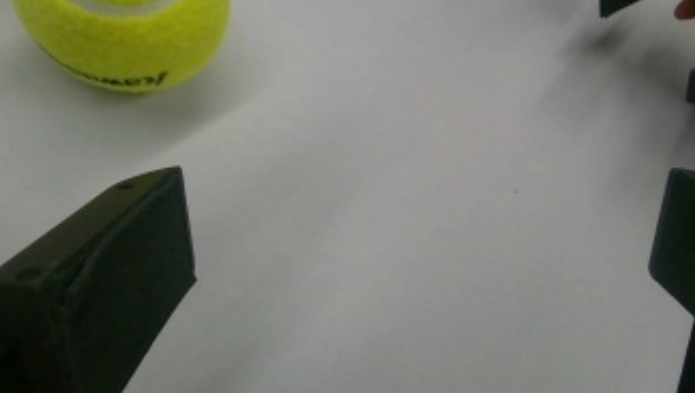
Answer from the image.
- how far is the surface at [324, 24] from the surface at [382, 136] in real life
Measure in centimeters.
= 6.7
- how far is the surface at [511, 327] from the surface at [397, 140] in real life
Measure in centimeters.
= 9.5
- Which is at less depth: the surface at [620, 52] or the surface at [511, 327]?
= surface at [511, 327]
